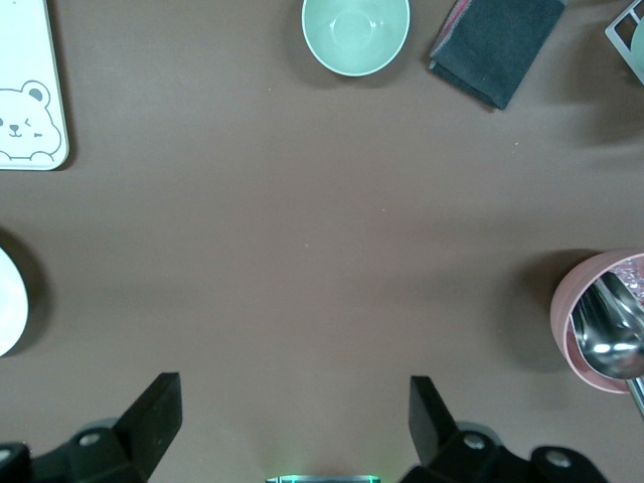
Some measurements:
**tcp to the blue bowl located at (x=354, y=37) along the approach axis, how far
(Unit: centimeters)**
34.9 centimeters.

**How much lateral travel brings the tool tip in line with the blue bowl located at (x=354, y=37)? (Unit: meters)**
Right 0.051 meters.

